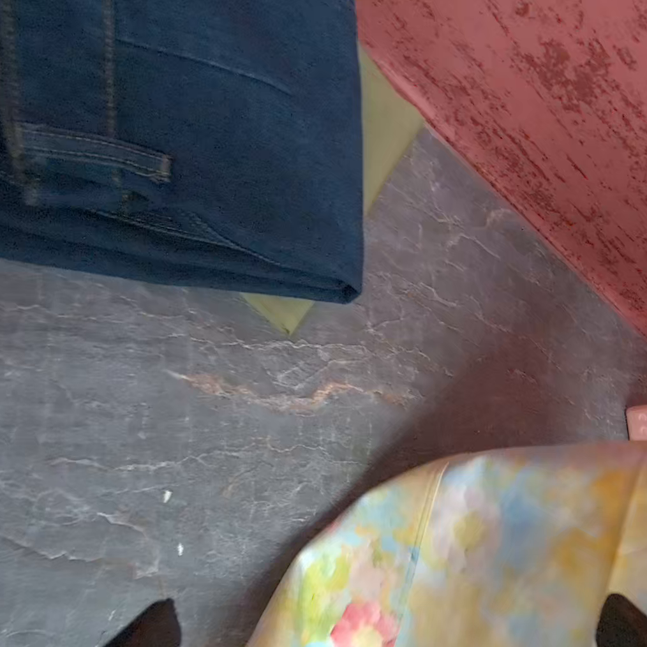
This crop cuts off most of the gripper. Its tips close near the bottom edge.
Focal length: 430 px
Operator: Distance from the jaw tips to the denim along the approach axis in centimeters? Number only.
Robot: 17.3
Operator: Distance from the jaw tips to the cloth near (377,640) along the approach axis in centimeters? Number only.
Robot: 8.9
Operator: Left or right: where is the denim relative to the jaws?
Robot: left
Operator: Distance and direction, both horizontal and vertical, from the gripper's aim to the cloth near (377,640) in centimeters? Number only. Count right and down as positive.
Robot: [-0.6, 14.4]
